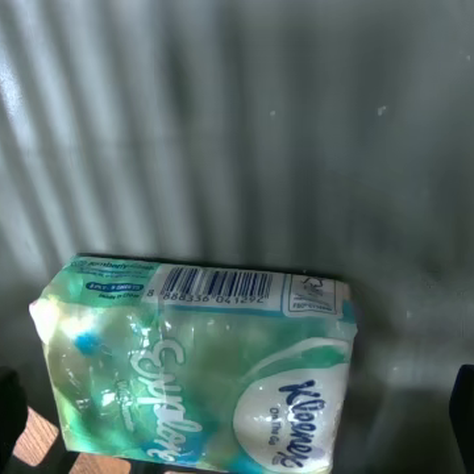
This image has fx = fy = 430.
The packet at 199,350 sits 0.012 m from the gripper's fingertips.
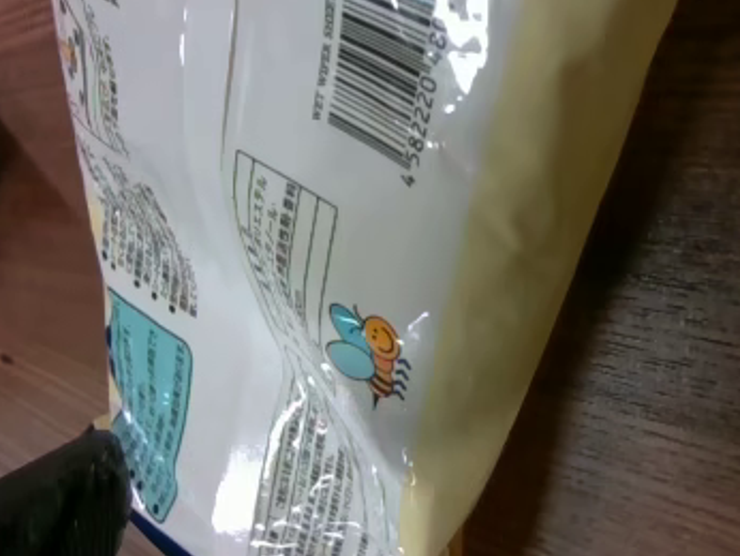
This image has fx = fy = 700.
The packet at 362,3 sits 0.062 m from the gripper's fingertips.
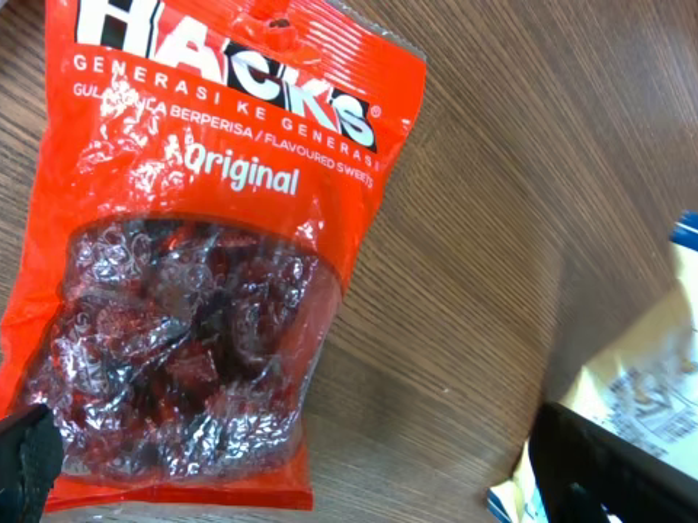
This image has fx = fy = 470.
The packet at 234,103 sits 0.076 m from the gripper's fingertips.
